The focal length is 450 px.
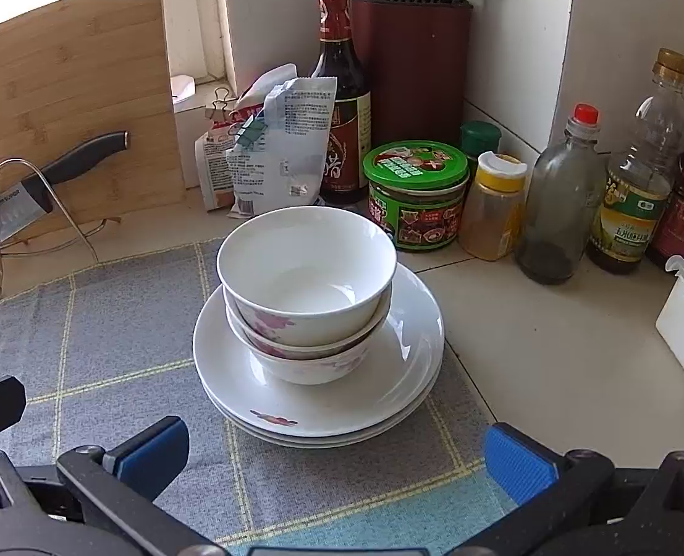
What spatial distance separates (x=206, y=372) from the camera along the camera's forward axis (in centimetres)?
29.4

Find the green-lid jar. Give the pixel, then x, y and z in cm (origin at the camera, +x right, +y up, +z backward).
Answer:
(416, 190), at (6.7, 7.9, -40.5)

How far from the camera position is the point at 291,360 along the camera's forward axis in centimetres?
26.8

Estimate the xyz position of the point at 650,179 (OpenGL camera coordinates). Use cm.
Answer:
(29.3, 10.0, -36.1)

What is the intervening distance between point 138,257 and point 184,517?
295mm

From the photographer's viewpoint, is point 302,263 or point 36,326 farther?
point 36,326

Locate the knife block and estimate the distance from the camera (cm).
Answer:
[410,60], 44.1 cm

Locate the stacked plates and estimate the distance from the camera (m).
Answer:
(404, 351), 0.319 m

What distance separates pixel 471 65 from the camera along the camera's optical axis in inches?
18.46

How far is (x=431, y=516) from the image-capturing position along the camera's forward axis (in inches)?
10.04

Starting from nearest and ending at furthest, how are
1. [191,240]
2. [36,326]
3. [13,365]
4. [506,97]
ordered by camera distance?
[13,365] < [36,326] < [506,97] < [191,240]

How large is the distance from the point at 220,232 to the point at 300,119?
0.148m

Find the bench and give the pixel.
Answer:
(571,339)

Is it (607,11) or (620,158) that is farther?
(620,158)

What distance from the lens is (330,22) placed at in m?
0.403

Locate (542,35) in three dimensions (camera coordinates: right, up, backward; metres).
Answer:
(0.180, 0.223, -0.348)

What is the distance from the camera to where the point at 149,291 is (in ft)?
1.376

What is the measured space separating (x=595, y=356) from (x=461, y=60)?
33.1cm

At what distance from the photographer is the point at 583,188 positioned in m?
0.350

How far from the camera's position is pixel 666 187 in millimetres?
359

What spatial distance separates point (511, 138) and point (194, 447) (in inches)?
16.10
